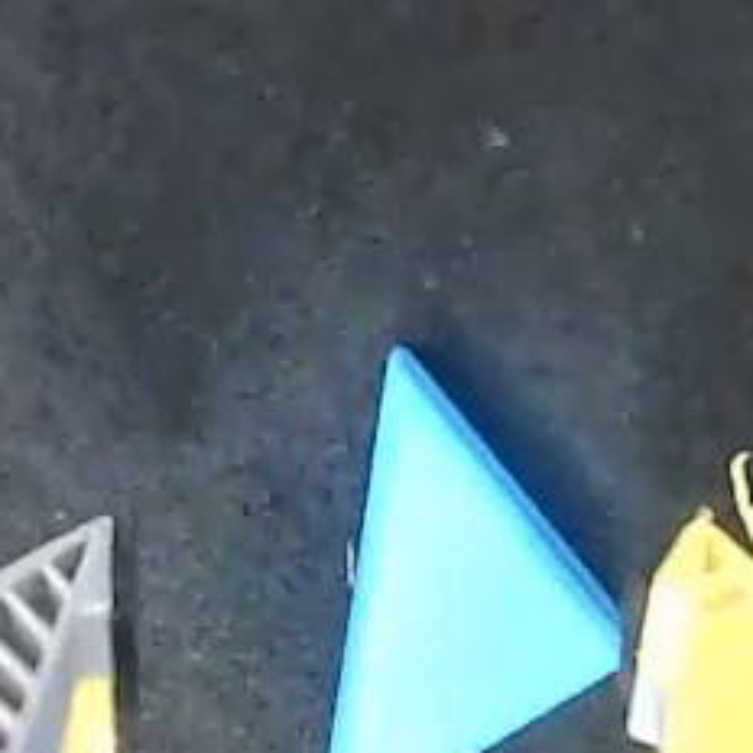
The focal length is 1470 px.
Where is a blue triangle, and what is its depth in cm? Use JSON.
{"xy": [456, 621], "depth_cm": 13.4}
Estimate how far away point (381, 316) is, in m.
0.125
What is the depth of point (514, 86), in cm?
11.6
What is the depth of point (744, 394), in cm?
12.6
